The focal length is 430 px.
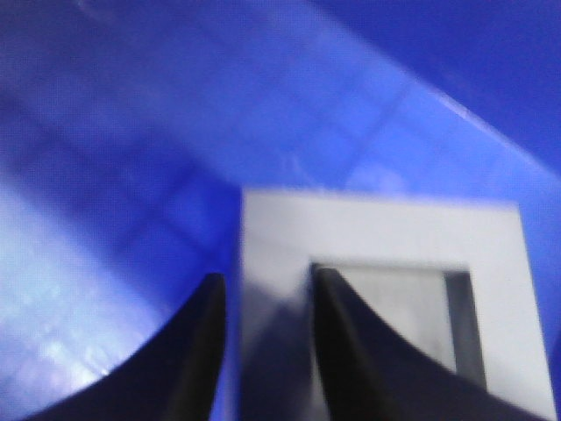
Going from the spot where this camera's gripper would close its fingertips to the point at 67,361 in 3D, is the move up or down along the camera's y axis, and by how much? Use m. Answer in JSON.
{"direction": "down", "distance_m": 0.047}

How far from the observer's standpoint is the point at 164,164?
229 mm

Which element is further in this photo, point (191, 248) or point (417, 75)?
point (417, 75)

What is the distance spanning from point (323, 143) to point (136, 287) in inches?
4.93

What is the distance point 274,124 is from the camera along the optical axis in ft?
0.804

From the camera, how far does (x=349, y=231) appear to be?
0.141 m

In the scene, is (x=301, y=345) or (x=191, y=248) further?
(x=191, y=248)

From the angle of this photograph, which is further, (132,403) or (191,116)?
(191,116)

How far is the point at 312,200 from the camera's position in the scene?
14.4cm

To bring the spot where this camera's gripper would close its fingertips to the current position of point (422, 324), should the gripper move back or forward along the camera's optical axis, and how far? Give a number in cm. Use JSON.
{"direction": "forward", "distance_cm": 2.2}

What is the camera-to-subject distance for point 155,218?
0.219 metres

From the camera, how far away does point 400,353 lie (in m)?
0.078

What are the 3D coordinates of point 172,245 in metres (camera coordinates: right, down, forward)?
(-0.050, 0.027, 0.216)

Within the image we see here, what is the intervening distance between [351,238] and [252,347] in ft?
0.155

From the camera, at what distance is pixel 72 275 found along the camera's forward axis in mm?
206

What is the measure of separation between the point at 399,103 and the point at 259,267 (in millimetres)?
168

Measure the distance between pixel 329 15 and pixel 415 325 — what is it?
20.3 centimetres

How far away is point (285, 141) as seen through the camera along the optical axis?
24.2 cm

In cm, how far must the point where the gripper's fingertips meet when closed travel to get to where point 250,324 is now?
1.0

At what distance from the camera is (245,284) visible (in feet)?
0.425

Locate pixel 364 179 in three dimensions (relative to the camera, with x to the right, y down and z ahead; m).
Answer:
(0.051, -0.006, 0.239)

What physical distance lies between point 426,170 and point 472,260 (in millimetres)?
112

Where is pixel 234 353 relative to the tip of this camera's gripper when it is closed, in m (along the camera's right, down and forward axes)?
(-0.011, 0.017, 0.005)

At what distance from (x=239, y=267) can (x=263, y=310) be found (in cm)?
1.8

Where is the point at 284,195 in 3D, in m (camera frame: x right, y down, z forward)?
(0.004, 0.001, 0.145)

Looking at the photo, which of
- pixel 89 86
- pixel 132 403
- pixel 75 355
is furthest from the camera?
pixel 89 86

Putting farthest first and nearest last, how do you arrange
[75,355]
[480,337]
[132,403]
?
[75,355] > [480,337] > [132,403]
